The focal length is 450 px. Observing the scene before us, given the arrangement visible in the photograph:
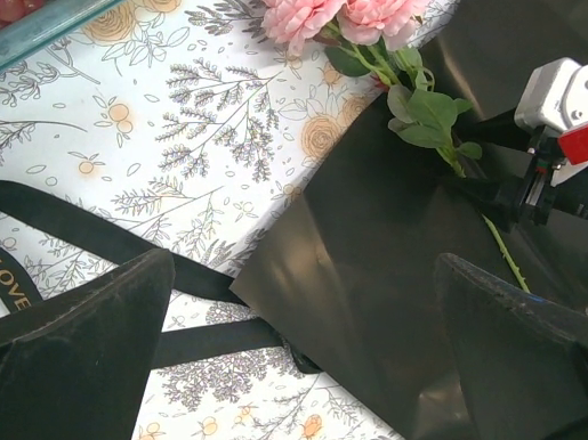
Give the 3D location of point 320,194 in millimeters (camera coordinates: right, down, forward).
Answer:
(21, -21, 363)

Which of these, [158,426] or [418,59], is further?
[418,59]

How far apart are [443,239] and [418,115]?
13.5 cm

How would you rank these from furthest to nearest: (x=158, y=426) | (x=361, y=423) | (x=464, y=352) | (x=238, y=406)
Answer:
(x=361, y=423)
(x=238, y=406)
(x=158, y=426)
(x=464, y=352)

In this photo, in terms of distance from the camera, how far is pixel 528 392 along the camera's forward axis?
88 mm

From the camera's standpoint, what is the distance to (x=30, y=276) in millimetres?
271

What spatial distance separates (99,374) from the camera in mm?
102

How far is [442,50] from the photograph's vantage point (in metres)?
0.40

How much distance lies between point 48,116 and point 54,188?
46 millimetres

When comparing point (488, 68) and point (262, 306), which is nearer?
point (262, 306)

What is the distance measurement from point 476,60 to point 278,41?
21.9 centimetres

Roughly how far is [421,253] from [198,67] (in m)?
0.26

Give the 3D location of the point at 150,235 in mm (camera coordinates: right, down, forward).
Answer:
(-101, 11, 319)

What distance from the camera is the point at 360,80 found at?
38.0 cm

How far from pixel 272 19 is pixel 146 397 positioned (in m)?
0.28

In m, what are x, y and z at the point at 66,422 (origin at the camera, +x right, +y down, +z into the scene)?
(-0.044, 0.039, 0.088)

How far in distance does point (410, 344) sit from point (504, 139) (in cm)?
20.8

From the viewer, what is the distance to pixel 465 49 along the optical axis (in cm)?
41.6

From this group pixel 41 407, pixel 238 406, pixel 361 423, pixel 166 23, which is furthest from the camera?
pixel 361 423

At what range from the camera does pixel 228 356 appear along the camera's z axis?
35.3 centimetres

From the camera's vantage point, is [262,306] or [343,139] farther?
[343,139]

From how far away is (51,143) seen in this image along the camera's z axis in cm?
28.6

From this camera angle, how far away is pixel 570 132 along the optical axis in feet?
0.81
